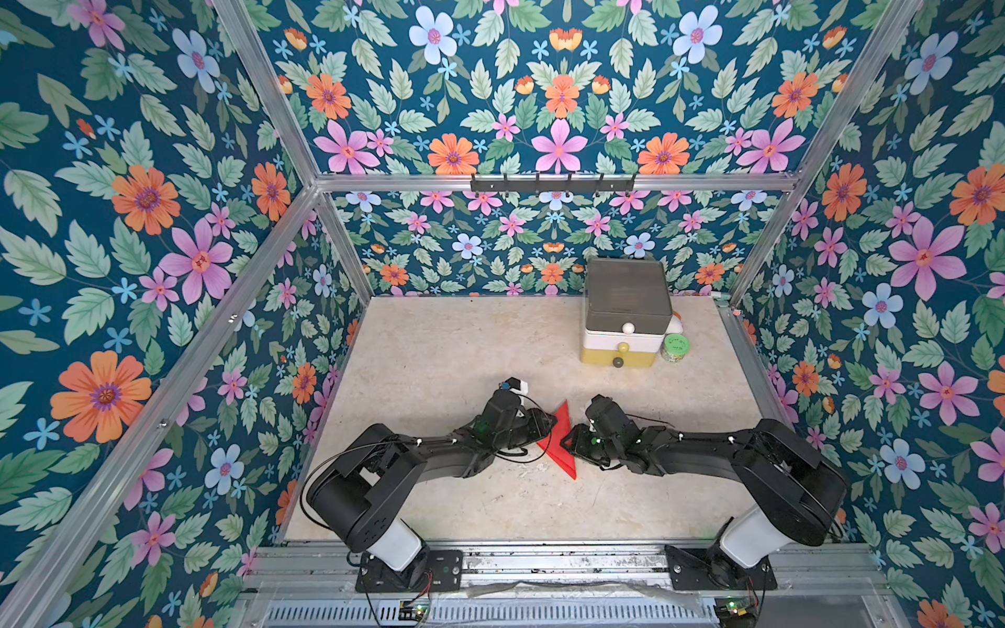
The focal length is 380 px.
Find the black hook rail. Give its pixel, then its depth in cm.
(569, 184), 93.4 cm
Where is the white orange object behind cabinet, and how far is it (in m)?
(676, 325), 1.104 m
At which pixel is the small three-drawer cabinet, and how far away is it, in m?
(627, 309), 0.918 m
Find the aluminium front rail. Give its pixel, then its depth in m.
(282, 574), 0.765 m
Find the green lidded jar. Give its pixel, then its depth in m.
(675, 347), 1.045 m
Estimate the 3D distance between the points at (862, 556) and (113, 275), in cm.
139.0
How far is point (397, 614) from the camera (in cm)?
71.7
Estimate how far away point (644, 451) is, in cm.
65.2
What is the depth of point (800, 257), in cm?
97.3
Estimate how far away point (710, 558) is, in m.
0.689
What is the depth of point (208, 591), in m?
0.669
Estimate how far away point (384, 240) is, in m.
1.098
